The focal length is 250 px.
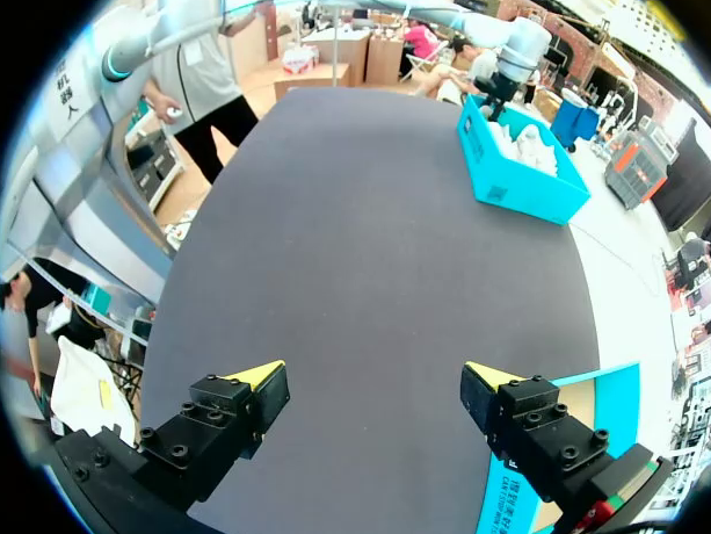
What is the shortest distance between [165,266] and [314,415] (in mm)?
722

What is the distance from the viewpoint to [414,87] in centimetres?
252.4

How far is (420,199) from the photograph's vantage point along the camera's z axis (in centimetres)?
50.0

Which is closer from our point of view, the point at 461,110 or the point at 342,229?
the point at 342,229

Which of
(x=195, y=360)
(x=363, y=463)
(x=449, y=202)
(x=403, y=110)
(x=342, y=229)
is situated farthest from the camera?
(x=403, y=110)

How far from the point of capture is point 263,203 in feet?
1.60

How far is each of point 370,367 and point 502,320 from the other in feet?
0.82

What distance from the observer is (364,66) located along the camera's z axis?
2343mm

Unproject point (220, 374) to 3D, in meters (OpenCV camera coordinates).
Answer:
(-0.223, 0.170, 0.327)

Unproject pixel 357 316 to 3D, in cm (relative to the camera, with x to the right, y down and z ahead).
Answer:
(0.3, 7.7, 38.0)

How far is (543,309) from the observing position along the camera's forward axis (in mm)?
383

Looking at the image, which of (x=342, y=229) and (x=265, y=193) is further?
(x=265, y=193)

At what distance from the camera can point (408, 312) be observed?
38.3 centimetres

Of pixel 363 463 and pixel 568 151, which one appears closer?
pixel 363 463

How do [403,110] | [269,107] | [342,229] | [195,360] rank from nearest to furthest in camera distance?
[195,360] → [342,229] → [403,110] → [269,107]

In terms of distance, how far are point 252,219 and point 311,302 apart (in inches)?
8.81

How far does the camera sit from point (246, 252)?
0.43 metres

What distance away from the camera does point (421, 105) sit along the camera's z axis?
744 mm

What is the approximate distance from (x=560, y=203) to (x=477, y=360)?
0.45m

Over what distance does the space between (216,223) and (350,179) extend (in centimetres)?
31.3

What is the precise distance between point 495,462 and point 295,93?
4.047 feet

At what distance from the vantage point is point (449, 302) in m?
0.39

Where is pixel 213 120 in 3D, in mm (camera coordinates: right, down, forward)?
(-662, -673, 834)
